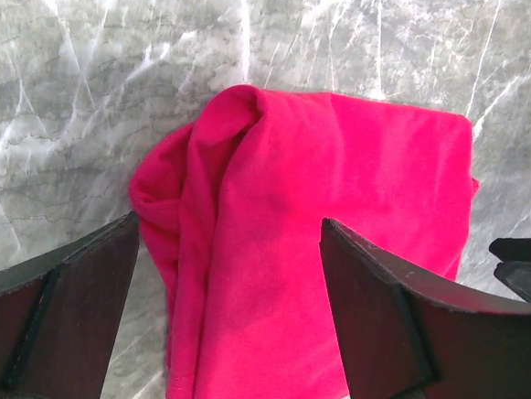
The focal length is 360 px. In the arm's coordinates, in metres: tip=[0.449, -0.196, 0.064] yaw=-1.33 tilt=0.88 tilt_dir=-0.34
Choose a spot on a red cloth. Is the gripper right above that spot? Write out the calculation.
Red cloth: at (232, 197)
Going straight down, the gripper lands at: (209, 214)
Error right in the picture ≈ 0.011 m
Error up in the picture ≈ 0.008 m
Picture right, in the arm's axes = (cos(yaw), sin(yaw)) = (cos(-1.33), sin(-1.33)) = (0.238, -0.971)
Picture up, in the arm's axes = (-sin(yaw), cos(yaw)) = (0.971, 0.238)
Move = error right × picture right + error up × picture up = 0.011 × (0.238, -0.971) + 0.008 × (0.971, 0.238) = (0.010, -0.009) m
Target = tip + move = (0.449, -0.196) + (0.010, -0.009) = (0.459, -0.205) m
Length of the move = √(0.010² + (-0.009)²) = 0.013 m
Lined up (within 0.02 m)? 0.013 < 0.02, so yes
